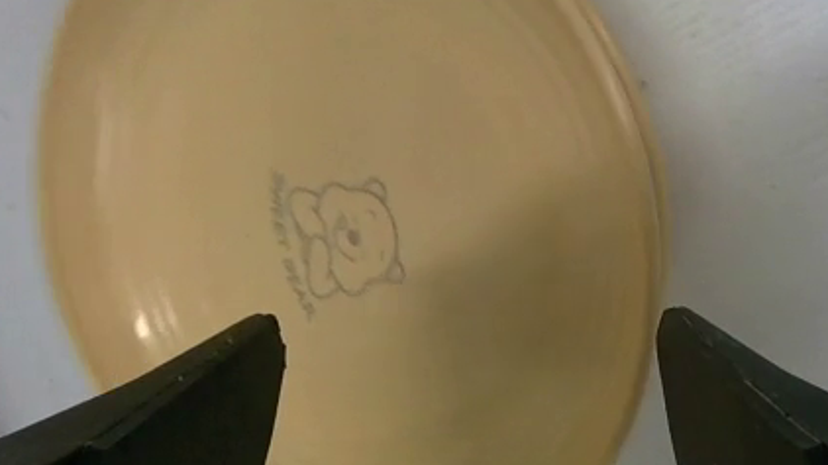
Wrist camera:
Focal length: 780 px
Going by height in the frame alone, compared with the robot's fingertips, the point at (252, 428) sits lower.
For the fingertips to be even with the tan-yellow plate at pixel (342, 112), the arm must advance 0.09 meters.
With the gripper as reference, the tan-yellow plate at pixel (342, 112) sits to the left.
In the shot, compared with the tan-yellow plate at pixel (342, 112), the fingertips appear lower.
